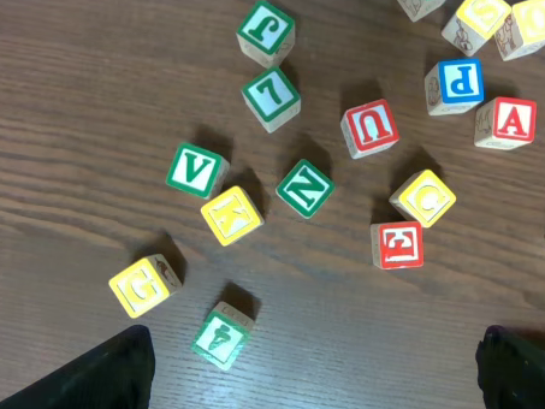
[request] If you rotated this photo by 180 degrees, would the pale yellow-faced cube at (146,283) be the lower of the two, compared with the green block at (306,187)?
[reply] no
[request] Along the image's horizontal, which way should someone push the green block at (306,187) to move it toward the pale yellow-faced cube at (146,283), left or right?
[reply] left
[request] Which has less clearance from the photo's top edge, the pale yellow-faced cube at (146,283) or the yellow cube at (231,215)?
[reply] the yellow cube
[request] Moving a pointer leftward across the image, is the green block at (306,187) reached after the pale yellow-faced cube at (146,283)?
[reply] no
